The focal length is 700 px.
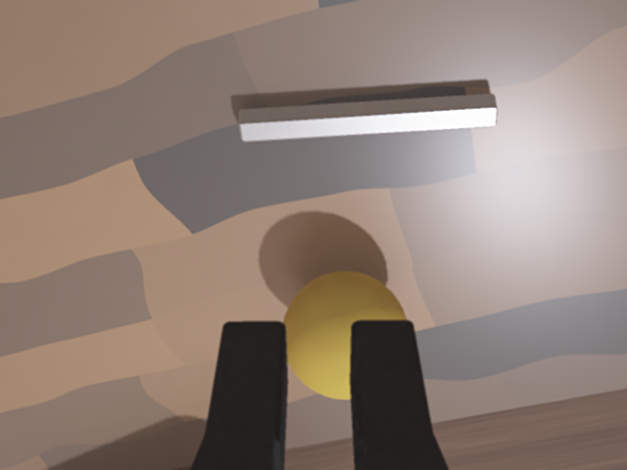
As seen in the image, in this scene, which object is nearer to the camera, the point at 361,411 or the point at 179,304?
the point at 361,411

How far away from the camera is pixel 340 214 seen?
0.715 ft

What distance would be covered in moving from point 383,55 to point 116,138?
81mm

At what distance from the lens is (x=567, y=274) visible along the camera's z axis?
22.9 centimetres

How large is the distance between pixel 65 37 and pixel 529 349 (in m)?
0.182

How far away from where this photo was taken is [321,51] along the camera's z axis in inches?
7.42

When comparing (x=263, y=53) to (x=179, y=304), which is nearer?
(x=263, y=53)

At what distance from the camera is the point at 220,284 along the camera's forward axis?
234 mm

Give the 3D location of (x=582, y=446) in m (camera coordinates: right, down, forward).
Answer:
(0.108, 0.085, 0.278)

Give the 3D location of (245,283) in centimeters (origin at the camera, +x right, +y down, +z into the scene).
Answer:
(-2.3, 1.6, 23.4)

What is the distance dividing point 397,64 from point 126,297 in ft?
0.394

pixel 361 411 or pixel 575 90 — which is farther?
pixel 575 90

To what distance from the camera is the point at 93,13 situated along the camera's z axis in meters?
0.184

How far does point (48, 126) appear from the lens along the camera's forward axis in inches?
8.00

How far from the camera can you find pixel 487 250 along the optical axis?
224 millimetres

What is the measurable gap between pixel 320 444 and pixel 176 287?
94mm

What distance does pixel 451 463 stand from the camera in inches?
11.25
